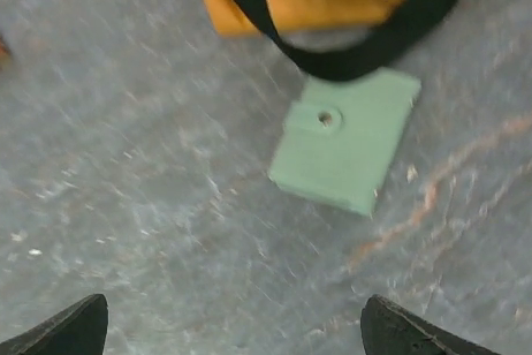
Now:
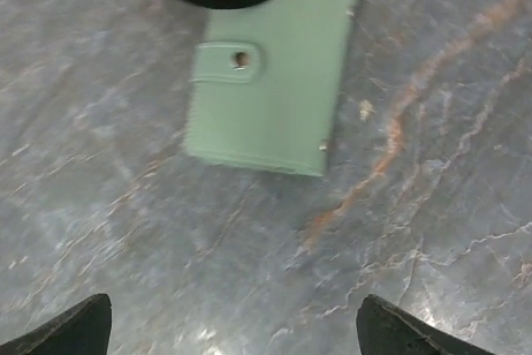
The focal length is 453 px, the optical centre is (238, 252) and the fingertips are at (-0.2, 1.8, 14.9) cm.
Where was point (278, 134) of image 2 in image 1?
[342, 177]
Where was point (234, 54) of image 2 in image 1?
[321, 114]
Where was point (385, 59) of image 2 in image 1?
[431, 140]
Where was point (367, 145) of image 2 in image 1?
[409, 199]
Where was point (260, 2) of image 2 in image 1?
[348, 83]
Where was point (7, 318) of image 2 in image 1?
[84, 283]
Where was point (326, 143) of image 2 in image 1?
[377, 192]
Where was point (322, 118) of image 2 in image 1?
[379, 171]
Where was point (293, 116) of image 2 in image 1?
[356, 166]
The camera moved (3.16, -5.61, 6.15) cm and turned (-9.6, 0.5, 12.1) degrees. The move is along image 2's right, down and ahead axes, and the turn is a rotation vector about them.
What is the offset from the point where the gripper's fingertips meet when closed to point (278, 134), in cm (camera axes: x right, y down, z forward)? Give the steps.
Same point in image 1: (342, 177)
Lens distortion: small
With the camera's turn undone = (342, 177) rotated by (9.6, -0.5, -12.1) degrees = (316, 76)
Shift in y = 76 - 134 = -58 px
Pixels from centre = 76 - 252 = -176 px
Depth = (focal length * move down - pixels from centre * move ahead) / shift = (453 * (-5.61) - (-176) * 6.15) / (-58) = (-2541.33 - (-1082.4)) / (-58) = -1458.93 / (-58) = 25.2 cm
Right of the camera = (x - centre x) * depth / focal length = (278 - 238) * 25.2 / 453 = 2.2 cm
Down from the camera = (y - centre y) * depth / focal length = (134 - 252) * 25.2 / 453 = -6.6 cm
Offset = (right, down, depth) - fingertips = (2.2, -6.6, 25.2) - (-0.2, 1.8, 14.9) = (2.4, -8.4, 10.3) cm
Between the fingers? no
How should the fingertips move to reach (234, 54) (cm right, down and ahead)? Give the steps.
Same point in image 1: (321, 114)
Lens distortion: small
With the camera's turn undone = (321, 114) rotated by (9.6, -0.5, -12.1) degrees = (281, 11)
Shift in x = 281 - 234 = 47 px
Pixels from centre = 281 - 238 = 43 px
Depth = (focal length * move right - pixels from centre * move ahead) / shift = (453 * 3.16 - 43 * 6.15) / 47 = (1431.48 - 264.45) / 47 = 1167.03 / 47 = 24.8 cm
Right of the camera = (x - centre x) * depth / focal length = (234 - 238) * 24.8 / 453 = -0.2 cm
Down from the camera = (y - centre y) * depth / focal length = (54 - 252) * 24.8 / 453 = -10.8 cm
Offset = (right, down, depth) - fingertips = (-0.2, -10.8, 24.8) - (-0.2, 1.8, 14.9) = (0.0, -12.6, 9.9) cm
Between the fingers? no
